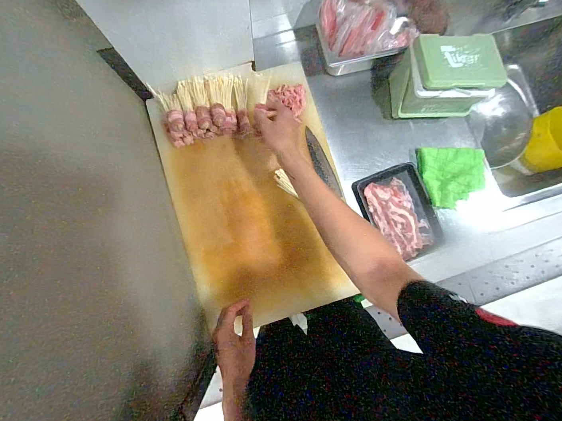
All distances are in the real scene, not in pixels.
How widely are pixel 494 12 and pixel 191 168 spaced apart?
101.7cm

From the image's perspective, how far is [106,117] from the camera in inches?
19.67

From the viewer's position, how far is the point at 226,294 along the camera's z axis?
1.963 ft

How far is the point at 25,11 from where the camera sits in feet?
1.115

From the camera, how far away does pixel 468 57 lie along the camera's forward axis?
1.790 ft

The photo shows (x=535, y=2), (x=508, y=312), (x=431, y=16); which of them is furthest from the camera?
(x=508, y=312)

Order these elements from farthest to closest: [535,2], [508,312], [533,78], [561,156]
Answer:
[508,312] > [533,78] > [561,156] > [535,2]

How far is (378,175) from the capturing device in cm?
65.0

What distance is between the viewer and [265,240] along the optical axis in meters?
0.626

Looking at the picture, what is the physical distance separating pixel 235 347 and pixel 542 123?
124.5 centimetres

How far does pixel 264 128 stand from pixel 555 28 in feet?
3.925

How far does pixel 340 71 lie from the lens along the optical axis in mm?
684

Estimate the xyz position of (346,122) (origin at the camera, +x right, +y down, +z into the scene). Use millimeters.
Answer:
(179, -240, 721)

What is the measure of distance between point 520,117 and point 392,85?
2.208ft

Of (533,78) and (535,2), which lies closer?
(535,2)

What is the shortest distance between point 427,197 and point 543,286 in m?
1.383

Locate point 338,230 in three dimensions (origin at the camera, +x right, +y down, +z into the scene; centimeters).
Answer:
(9.5, 3.3, 44.2)

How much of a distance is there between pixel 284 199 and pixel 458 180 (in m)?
0.431

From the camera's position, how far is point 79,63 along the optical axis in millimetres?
432

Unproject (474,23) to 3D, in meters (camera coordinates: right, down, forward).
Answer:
(0.611, -0.591, 0.837)

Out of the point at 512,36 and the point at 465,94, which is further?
the point at 512,36

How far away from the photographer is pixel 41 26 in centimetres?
36.3

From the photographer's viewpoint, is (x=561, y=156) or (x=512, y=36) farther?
(x=512, y=36)
